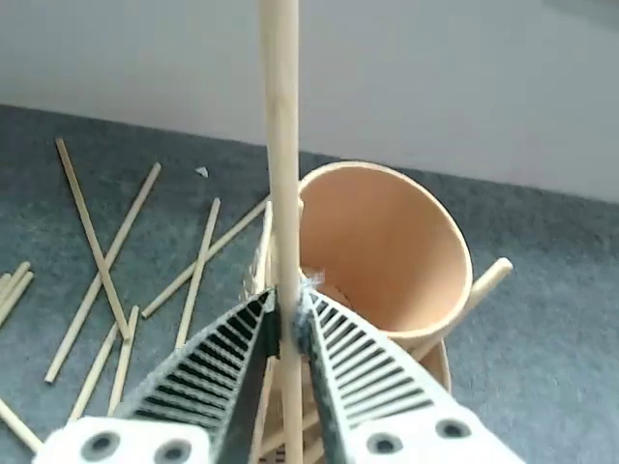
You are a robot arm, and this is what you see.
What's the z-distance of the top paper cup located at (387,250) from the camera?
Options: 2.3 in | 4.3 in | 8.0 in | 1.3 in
8.0 in

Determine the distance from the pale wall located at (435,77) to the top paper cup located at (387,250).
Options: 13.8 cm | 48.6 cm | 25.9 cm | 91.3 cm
25.9 cm

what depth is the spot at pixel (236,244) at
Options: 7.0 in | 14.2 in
14.2 in

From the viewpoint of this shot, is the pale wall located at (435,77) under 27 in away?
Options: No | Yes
Yes

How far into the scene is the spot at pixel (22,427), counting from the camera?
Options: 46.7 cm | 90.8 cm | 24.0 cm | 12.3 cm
24.0 cm

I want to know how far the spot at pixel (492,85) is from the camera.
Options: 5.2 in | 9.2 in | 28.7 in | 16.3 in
16.3 in

